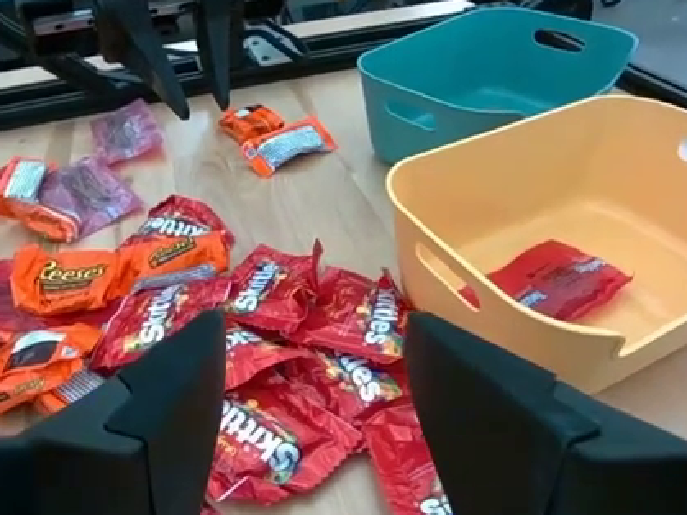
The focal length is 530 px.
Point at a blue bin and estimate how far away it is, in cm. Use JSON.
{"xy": [479, 72], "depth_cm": 52.2}
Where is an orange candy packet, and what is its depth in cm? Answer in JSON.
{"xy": [63, 281], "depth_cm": 34.2}
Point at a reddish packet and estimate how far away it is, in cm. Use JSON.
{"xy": [555, 279], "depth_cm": 31.5}
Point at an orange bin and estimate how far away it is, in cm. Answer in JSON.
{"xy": [620, 176], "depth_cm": 35.8}
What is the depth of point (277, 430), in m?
0.250
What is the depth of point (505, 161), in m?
0.333
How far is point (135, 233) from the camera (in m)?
0.386
